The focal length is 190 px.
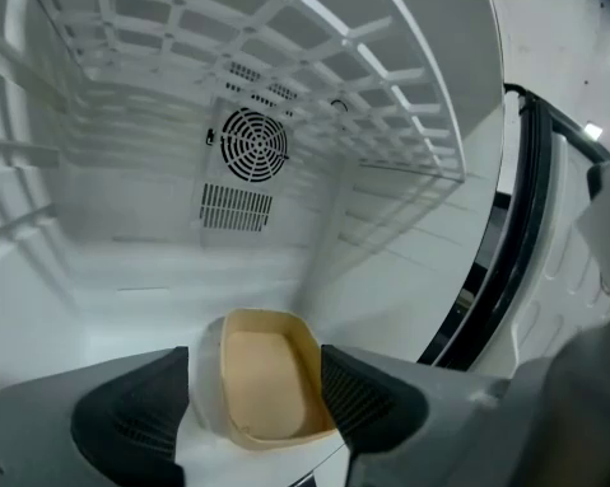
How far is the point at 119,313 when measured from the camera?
14.0 centimetres

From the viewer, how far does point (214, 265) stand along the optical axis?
0.692ft

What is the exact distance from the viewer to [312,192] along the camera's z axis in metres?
0.281

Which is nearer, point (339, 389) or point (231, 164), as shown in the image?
point (339, 389)

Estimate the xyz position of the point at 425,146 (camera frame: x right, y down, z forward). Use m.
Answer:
(0.114, -0.088, 0.161)

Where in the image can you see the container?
(264,377)

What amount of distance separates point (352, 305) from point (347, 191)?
0.182 metres

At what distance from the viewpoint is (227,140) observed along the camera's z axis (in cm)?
17.2

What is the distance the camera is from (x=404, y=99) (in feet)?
0.359

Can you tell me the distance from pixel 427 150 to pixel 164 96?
24.9 cm

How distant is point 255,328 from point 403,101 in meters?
0.281

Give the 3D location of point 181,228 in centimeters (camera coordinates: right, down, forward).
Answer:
(-12.6, -1.7, 17.2)

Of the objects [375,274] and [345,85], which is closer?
[345,85]

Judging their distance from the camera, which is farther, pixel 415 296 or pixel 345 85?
pixel 415 296

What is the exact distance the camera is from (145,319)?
6.48 inches

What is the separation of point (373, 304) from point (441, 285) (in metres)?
0.096

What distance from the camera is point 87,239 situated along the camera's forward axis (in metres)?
0.107

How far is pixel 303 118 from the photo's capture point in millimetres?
177
